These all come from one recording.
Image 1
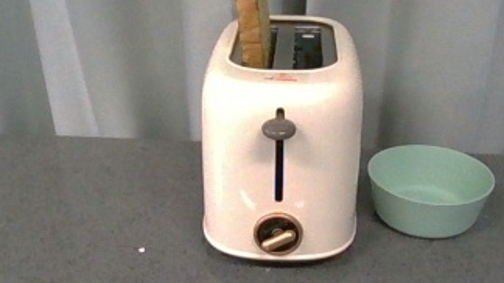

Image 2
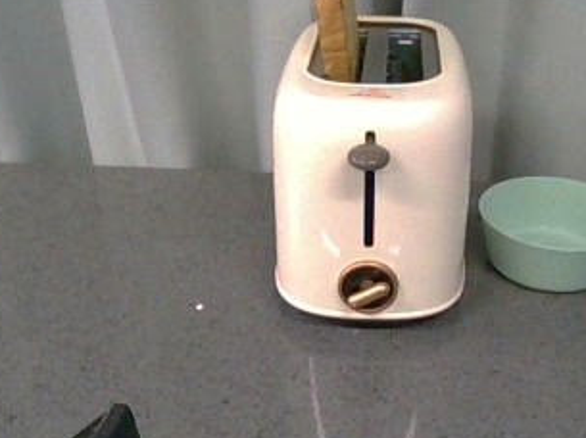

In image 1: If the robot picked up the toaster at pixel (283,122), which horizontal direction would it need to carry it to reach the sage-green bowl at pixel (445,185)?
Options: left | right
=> right
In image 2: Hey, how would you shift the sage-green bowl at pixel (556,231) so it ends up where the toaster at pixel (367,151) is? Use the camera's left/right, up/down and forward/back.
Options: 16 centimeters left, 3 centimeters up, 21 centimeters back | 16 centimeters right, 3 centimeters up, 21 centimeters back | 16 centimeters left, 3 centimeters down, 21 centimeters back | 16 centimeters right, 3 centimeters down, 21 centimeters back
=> 16 centimeters left, 3 centimeters up, 21 centimeters back
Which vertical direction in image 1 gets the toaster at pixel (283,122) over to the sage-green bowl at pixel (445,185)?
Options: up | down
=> down
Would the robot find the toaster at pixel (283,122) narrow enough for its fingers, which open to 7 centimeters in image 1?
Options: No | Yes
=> No
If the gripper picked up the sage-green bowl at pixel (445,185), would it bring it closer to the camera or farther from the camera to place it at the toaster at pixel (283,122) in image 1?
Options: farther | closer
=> closer
